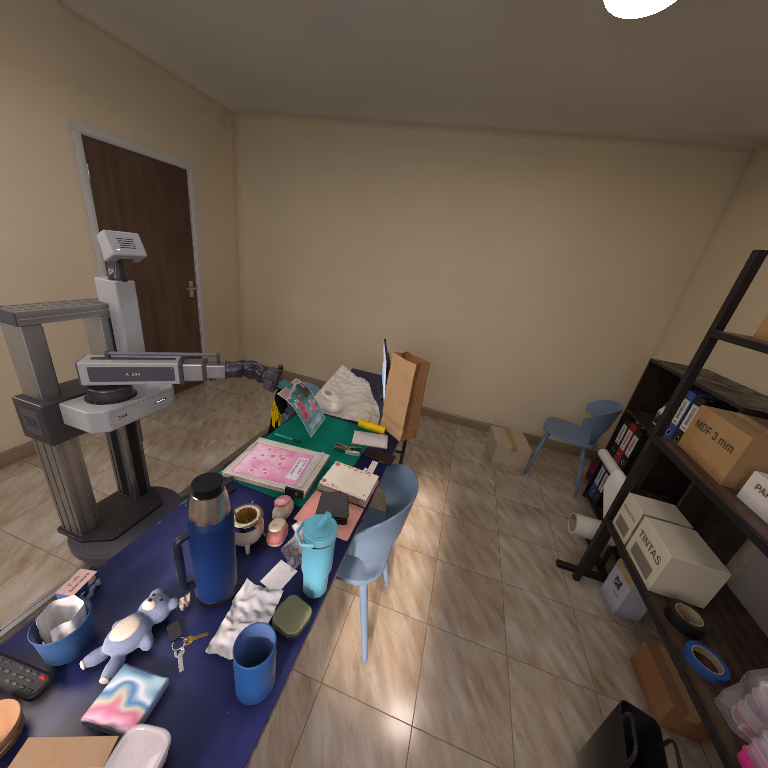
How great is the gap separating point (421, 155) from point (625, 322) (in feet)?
7.401

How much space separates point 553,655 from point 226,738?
5.004ft

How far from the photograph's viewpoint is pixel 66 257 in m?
2.035

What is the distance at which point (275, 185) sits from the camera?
3.102 m

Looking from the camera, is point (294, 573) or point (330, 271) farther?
point (330, 271)

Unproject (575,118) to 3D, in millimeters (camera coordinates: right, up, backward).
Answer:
(1288, 1786, -2101)

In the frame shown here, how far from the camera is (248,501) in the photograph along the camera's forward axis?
1051 millimetres

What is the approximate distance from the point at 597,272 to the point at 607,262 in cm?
9.6

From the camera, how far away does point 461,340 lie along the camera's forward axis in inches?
122.20

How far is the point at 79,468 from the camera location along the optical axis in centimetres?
129.9

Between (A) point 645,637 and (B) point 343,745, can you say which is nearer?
(B) point 343,745

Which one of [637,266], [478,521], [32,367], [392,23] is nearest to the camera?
[32,367]

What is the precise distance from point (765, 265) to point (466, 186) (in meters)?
2.008

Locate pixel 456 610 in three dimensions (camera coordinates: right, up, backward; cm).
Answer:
(36.5, -114.0, -157.2)

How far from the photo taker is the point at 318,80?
7.021 feet

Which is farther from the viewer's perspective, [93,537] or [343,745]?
[93,537]

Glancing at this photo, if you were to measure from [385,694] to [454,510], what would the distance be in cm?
114.1

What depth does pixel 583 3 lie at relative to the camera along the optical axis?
4.041 feet

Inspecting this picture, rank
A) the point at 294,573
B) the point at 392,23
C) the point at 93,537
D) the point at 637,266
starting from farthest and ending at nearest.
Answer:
the point at 637,266, the point at 392,23, the point at 93,537, the point at 294,573

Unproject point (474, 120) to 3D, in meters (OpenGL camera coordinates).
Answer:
(0.684, 1.992, -2.361)

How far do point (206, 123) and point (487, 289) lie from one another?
2881 millimetres

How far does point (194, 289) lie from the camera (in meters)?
3.025

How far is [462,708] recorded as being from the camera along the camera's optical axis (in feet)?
4.027
